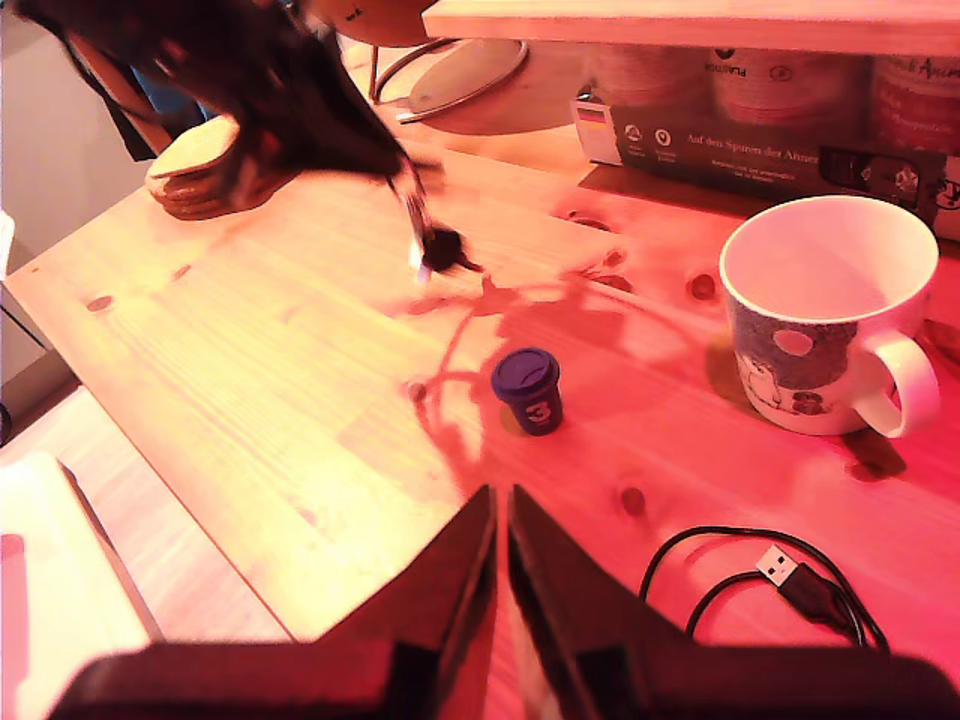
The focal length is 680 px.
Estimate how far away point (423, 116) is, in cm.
72.7
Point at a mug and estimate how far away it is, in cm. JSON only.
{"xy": [825, 276], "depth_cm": 33.3}
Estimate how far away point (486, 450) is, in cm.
38.4
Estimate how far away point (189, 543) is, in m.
1.402
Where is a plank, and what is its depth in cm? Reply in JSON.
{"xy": [825, 26], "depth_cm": 32.3}
